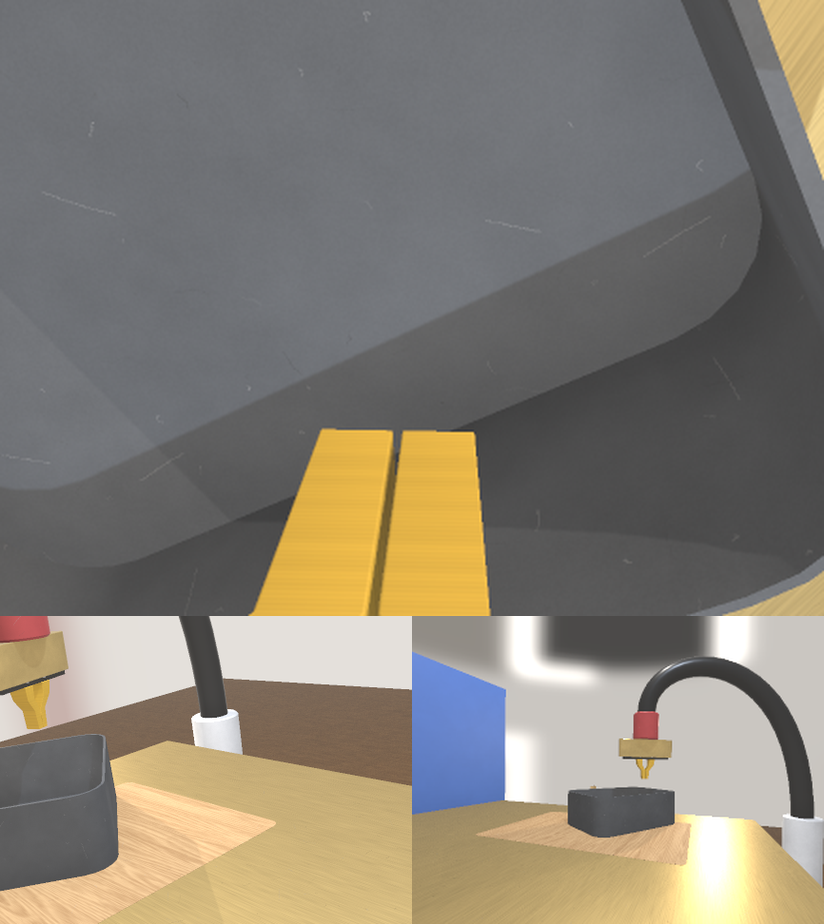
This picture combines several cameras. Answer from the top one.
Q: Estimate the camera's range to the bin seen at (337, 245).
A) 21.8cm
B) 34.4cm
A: A) 21.8cm
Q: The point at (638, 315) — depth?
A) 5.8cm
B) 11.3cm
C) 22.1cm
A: C) 22.1cm
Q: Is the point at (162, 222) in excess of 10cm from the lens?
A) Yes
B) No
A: A) Yes
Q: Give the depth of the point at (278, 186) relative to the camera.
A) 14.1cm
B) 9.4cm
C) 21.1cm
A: C) 21.1cm
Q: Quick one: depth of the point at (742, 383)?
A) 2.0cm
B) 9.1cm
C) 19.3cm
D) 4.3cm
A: C) 19.3cm
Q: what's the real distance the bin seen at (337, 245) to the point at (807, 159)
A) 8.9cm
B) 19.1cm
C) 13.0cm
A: C) 13.0cm
